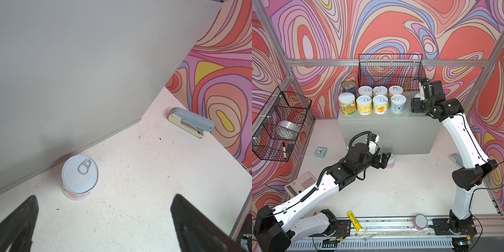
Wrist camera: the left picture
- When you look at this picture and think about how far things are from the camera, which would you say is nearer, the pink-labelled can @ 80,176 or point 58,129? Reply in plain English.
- Looking at the pink-labelled can @ 80,176 and point 58,129, what sits nearer the lens is point 58,129.
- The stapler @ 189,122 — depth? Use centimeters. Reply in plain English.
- Along the camera's viewing axis, the stapler @ 189,122 is 55.7 centimeters out.
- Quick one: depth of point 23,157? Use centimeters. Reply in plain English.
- The camera sees point 23,157 at a depth of 21.1 centimeters.
